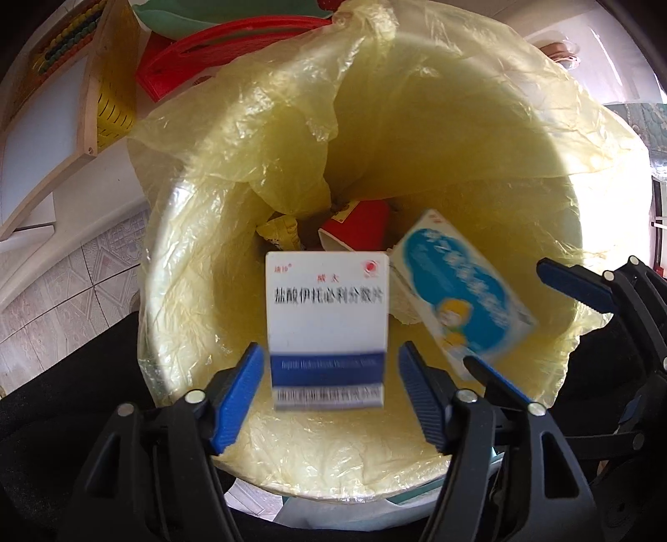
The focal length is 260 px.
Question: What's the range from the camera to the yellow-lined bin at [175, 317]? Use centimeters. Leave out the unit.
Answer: 7.9

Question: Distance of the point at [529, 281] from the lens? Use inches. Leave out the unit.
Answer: 5.4

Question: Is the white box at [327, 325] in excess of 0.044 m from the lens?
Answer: Yep.

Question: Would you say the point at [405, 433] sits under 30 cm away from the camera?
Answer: Yep.

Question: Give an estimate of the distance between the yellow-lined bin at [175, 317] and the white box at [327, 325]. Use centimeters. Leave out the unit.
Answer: 5.7

